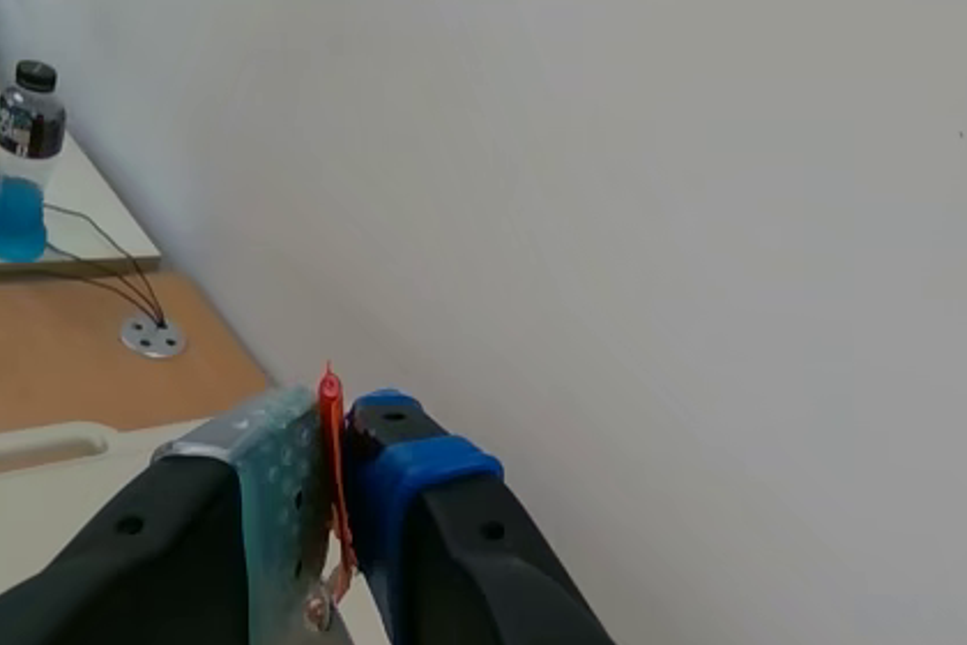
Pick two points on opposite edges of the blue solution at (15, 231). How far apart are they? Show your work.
Actual size ≈ 9.4 cm
Opposite edges: (9, 261), (26, 180)
Size in pixels = √((26 - 9)² + (261 - 180)²) = 83 px
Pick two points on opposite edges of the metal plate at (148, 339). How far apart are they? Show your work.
Actual size ≈ 7.1 cm
Opposite edges: (124, 329), (186, 346)
Size in pixels = √((186 - 124)² + (346 - 329)²) = 64 px
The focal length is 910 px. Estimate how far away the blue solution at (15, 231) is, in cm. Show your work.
Distance from the camera = focal length · actual size / size in pixels = 910 · 9.4 / 83 = 103.1 cm
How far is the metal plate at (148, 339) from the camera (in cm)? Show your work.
Distance from the camera = focal length · actual size / size in pixels = 910 · 7.1 / 64 = 101.0 cm
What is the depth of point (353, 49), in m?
0.848
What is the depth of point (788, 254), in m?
0.590
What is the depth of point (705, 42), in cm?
60.4
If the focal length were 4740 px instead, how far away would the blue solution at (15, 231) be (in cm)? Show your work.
Distance from the camera = focal length · actual size / size in pixels = 4740 · 9.4 / 83 = 536.8 cm
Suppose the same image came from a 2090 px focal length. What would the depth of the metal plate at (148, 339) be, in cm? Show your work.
Distance from the camera = focal length · actual size / size in pixels = 2090 · 7.1 / 64 = 231.9 cm
